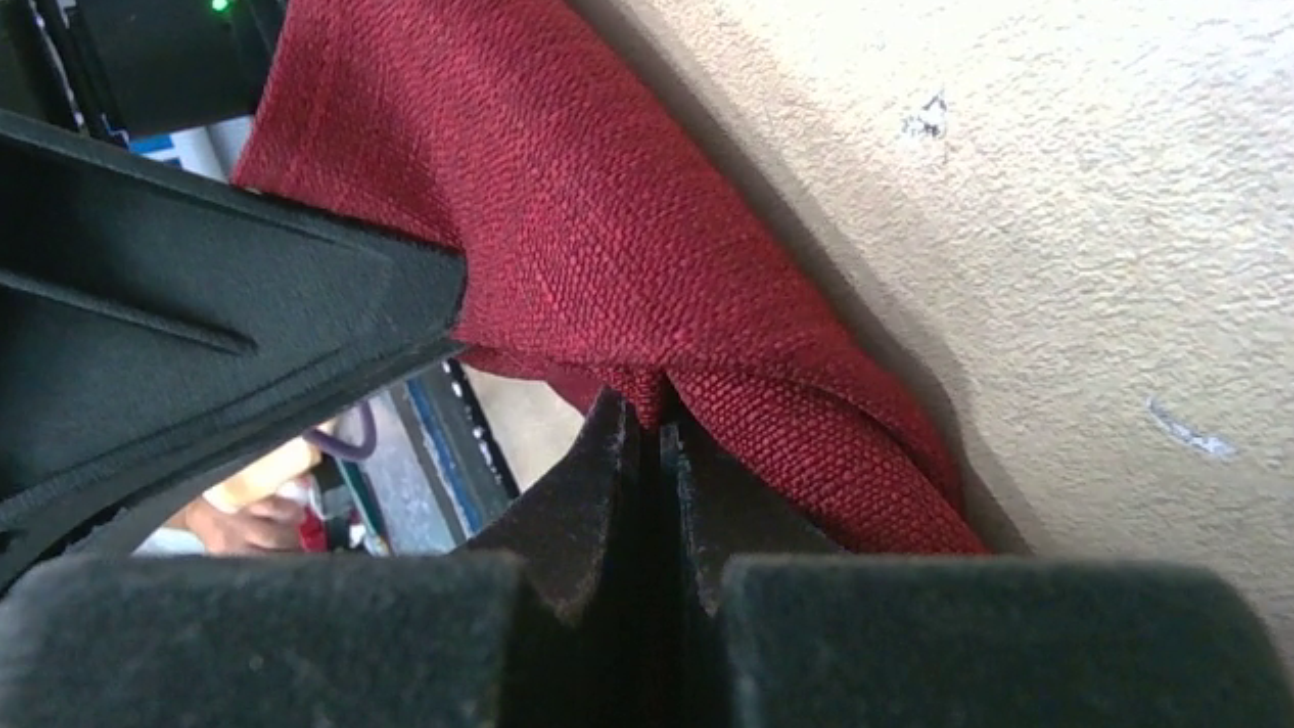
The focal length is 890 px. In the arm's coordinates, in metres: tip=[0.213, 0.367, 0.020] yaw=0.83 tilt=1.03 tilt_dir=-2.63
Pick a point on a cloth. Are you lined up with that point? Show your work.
Cloth: pixel (463, 125)
Spot straight below the gripper: (694, 378)
Offset right in the picture ~ -0.021 m
Offset up in the picture ~ 0.046 m
Picture right, in the arm's axes = (cos(yaw), sin(yaw)) = (cos(0.83), sin(0.83)) = (0.675, 0.738)
Picture up, in the arm's axes = (-sin(yaw), cos(yaw)) = (-0.738, 0.675)
Move = offset right * picture right + offset up * picture up = -0.021 * (0.675, 0.738) + 0.046 * (-0.738, 0.675) = (-0.048, 0.016) m
Target = tip + move = (0.213, 0.367) + (-0.048, 0.016) = (0.165, 0.383) m
Length of the move = sqrt((-0.048)**2 + 0.016**2) = 0.051 m
Lined up (within 0.02 m)? 0.051 >= 0.02, so no
